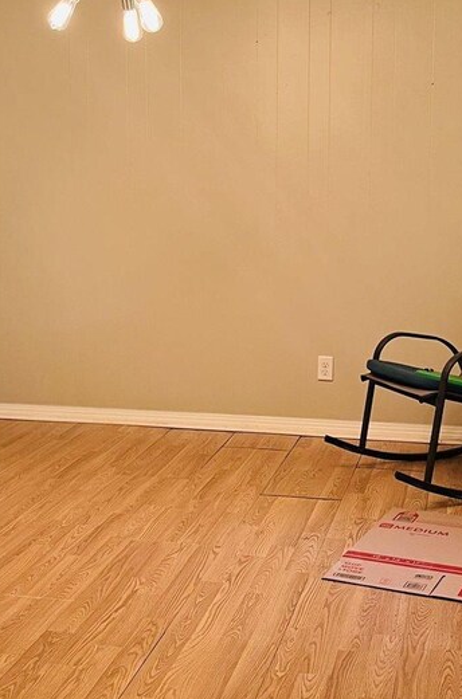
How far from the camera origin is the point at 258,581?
10.8ft

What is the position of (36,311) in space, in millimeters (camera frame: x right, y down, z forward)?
(-945, -187, 5251)

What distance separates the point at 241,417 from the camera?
5091 mm

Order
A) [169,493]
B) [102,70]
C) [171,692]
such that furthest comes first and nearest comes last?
[102,70]
[169,493]
[171,692]

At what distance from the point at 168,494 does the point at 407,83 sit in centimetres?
209

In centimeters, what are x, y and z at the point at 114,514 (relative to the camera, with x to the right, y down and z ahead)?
(-42, 60, 393)

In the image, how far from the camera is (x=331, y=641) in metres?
2.87

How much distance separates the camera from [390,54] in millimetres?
4657

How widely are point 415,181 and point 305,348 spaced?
0.92 metres

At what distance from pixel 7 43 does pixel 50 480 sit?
7.05 feet

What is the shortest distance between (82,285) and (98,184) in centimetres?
49

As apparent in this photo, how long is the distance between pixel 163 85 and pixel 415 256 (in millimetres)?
1423

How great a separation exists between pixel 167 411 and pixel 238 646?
7.88 feet

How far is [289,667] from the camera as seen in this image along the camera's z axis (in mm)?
2731

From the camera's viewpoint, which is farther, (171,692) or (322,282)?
(322,282)

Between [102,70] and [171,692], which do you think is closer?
[171,692]

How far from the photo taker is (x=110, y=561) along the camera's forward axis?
3.46 meters

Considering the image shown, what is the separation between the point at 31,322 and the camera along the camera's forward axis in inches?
207

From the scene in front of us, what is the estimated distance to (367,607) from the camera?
3.08 meters

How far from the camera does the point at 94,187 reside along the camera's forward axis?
5.08 metres

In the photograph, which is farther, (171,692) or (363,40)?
(363,40)

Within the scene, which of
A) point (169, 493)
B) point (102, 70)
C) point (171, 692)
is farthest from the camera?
point (102, 70)

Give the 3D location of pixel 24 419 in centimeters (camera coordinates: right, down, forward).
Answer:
(-101, 34, 533)
